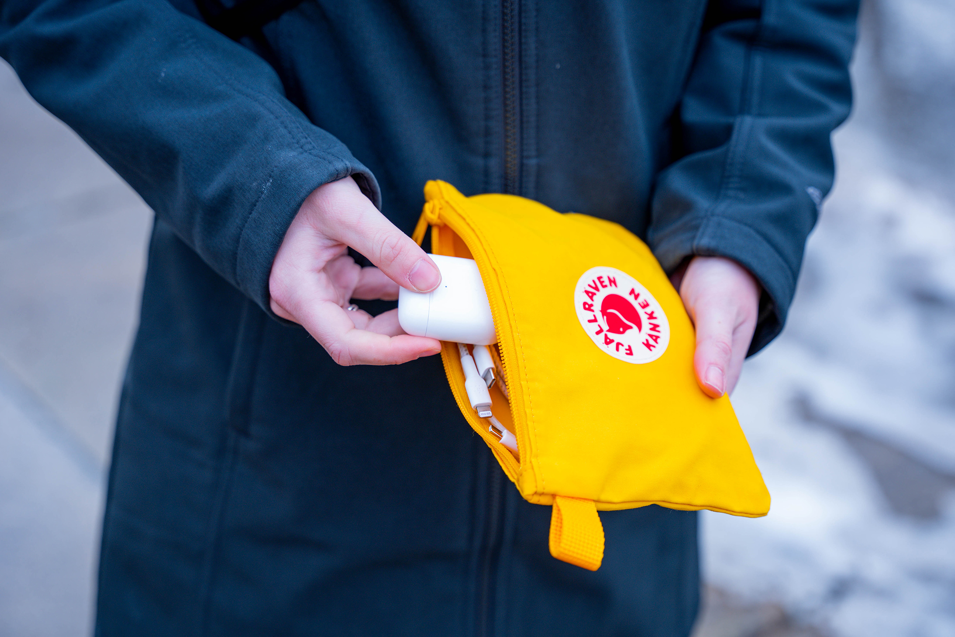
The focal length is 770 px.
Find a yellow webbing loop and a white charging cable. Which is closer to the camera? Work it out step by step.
Yellow webbing loop: pixel (576, 532), depth ≈ 37.1 cm
White charging cable: pixel (475, 384), depth ≈ 42.6 cm
Depths: 37.1 < 42.6
Answer: yellow webbing loop
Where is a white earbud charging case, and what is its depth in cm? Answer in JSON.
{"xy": [450, 306], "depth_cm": 42.5}
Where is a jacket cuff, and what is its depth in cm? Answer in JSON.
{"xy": [284, 212], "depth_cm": 41.9}
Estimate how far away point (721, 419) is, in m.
0.456
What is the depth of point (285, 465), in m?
0.550
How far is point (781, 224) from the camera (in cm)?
51.1
